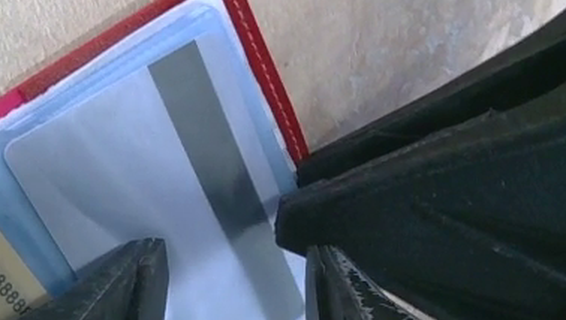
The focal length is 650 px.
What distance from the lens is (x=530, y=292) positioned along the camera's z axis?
0.14 meters

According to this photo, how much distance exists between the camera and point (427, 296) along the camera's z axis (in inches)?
5.72

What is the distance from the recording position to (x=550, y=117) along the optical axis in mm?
117

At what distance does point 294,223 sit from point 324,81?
0.06 metres

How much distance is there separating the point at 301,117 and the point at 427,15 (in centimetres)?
6.3

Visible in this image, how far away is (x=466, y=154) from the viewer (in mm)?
128

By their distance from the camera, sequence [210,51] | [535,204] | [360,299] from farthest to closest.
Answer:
[210,51]
[535,204]
[360,299]

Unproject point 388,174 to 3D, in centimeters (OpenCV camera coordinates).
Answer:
(2.2, 0.3, 13.7)

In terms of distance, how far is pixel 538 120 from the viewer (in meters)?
0.12

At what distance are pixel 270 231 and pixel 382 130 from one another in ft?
0.13

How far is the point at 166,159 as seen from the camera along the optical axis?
15.1 centimetres

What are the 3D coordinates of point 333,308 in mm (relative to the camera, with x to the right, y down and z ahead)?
(9, 28, 123)

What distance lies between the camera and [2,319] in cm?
12.3

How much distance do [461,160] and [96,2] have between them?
0.08 m

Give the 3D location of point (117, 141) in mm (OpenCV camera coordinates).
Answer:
(-37, -4, 142)

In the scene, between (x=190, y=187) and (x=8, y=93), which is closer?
(x=8, y=93)

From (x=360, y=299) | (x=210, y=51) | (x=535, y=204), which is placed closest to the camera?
(x=360, y=299)

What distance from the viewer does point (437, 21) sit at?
220 mm

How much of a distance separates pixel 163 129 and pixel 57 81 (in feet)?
0.09

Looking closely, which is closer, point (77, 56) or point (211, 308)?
point (77, 56)

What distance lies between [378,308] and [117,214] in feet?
0.22

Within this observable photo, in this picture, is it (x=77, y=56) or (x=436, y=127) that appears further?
(x=436, y=127)

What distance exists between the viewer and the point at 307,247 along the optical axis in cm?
15.2
